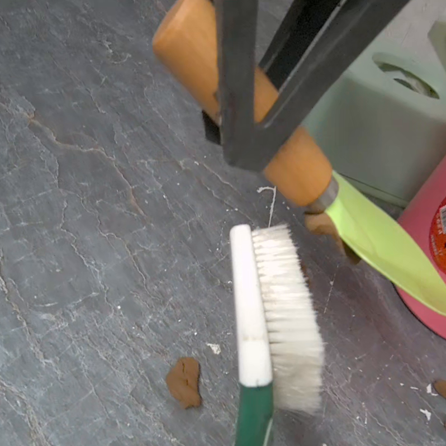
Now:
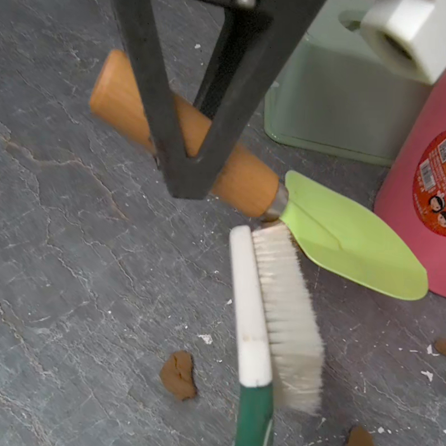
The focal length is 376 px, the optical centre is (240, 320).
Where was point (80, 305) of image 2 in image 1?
[89, 296]
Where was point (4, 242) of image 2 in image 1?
[17, 219]
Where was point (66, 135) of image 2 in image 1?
[91, 123]
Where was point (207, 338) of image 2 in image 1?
[215, 348]
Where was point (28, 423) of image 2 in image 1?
[22, 412]
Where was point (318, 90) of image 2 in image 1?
[346, 122]
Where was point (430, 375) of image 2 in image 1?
[428, 414]
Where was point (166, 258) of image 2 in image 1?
[181, 261]
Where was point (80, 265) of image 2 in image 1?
[93, 255]
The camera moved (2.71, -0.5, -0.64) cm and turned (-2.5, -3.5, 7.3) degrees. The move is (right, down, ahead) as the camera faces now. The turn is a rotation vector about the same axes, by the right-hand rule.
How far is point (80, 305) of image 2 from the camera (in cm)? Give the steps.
Match in image 1: (89, 296)
Lens distortion: small
Without the rotation = (89, 296) rotated by (2.5, 3.5, -7.3) degrees = (112, 298)
Shift in x = 112 - 80 = 32 px
Pixels from centre = 112 - 240 = -128 px
Depth = (focal length · move right - pixels from centre · move ahead) / shift = (376 · 2.71 - (-128) · (-0.64)) / 32 = (1018.96 - 81.92) / 32 = 937.04 / 32 = 29.3 cm
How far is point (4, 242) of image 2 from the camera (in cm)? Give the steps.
Match in image 1: (17, 219)
Lens distortion: small, but non-square pixels can throw off triangulation
Depth ≈ 30.4 cm
